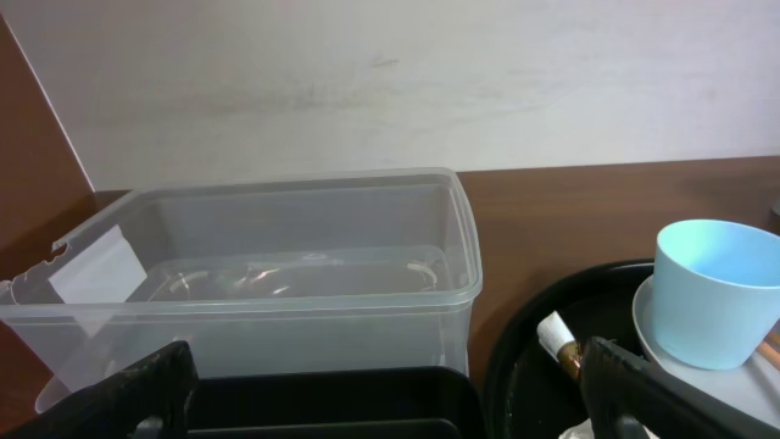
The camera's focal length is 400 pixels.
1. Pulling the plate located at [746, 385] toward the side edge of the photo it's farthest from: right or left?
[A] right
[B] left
[B] left
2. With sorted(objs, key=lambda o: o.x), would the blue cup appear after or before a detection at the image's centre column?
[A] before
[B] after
[B] after
